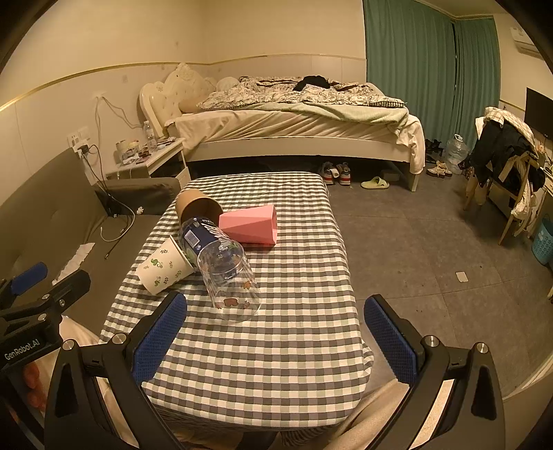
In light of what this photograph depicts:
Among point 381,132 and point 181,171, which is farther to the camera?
point 181,171

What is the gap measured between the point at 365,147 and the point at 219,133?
1.034 meters

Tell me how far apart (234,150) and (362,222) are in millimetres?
990

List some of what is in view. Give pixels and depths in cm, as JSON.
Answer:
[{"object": "barcode", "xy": [192, 237], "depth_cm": 30.9}, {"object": "checkered table", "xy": [293, 345], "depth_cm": 23.5}, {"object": "brown paper cup", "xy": [195, 204], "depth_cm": 35.9}, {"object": "pink faceted cup", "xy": [252, 225], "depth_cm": 34.3}]

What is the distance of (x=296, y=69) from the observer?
2110mm

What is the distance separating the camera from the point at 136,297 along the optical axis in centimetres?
29.3

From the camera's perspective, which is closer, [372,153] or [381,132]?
[381,132]

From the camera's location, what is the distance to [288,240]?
0.383 metres

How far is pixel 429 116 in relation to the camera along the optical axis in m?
2.195

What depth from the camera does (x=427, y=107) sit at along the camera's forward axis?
6.938 feet

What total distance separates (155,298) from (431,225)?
1504 millimetres

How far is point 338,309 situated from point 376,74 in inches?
121.43

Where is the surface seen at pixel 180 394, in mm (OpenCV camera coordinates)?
(-115, 194, 182)

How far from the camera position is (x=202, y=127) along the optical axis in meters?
1.346

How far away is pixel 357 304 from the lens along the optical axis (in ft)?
2.644

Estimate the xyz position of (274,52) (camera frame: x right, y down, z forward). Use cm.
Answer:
(-1.8, -226.9, 196.8)

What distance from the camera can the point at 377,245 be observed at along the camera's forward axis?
1058mm

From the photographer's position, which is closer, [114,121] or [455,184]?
[114,121]
